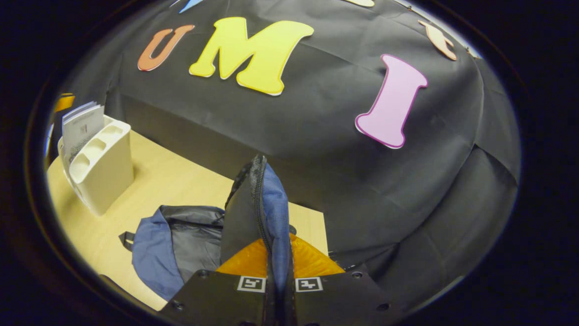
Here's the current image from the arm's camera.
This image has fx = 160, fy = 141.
Q1. For this image, determine the depth of the schoolbag at (196, 241).
A1. Approximately 11.3 inches

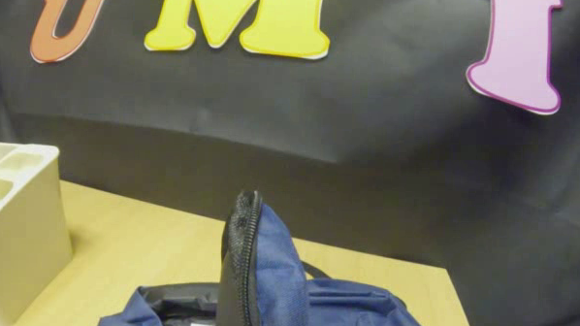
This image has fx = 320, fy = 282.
Q2. For this image, determine the depth of point (157, 96).
A2. Approximately 22.0 inches

